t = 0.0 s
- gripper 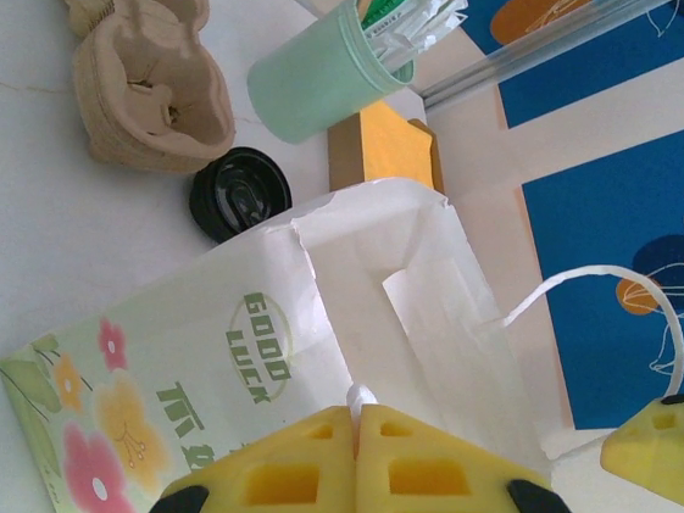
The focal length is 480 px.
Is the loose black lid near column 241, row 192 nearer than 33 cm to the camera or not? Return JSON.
{"answer": false}

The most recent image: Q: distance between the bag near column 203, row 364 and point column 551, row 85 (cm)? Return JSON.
{"answer_cm": 87.1}

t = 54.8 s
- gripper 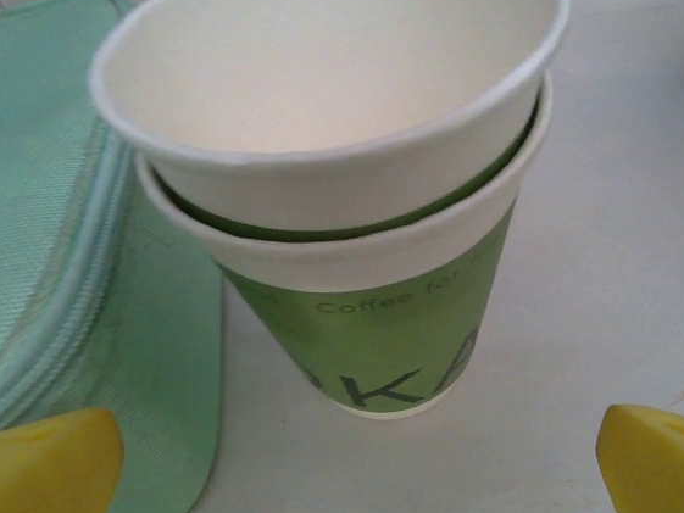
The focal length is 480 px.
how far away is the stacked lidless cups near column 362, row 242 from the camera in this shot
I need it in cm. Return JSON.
{"answer_cm": 7.3}

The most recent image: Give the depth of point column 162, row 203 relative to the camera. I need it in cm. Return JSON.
{"answer_cm": 8.6}

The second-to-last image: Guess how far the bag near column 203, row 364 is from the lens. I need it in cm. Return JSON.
{"answer_cm": 15.6}

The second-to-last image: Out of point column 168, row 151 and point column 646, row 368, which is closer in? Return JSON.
{"answer": "point column 168, row 151"}

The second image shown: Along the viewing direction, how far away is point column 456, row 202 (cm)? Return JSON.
{"answer_cm": 7.5}

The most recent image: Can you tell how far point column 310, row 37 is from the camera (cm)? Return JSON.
{"answer_cm": 12.6}

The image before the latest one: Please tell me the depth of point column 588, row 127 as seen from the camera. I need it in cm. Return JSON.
{"answer_cm": 79.2}

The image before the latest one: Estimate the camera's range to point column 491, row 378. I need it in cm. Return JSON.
{"answer_cm": 22.7}

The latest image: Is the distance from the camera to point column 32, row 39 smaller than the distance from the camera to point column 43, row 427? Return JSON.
{"answer": false}

